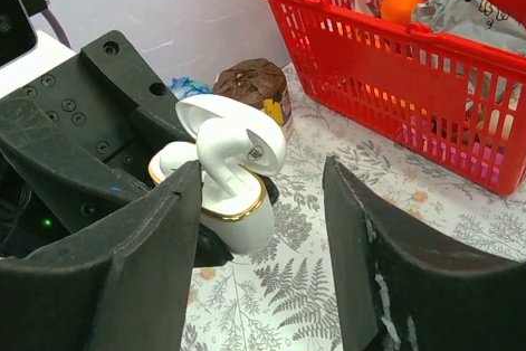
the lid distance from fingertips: 5 mm
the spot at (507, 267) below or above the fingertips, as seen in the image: below
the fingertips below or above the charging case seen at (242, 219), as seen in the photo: above
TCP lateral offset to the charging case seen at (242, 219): 7 mm to the left
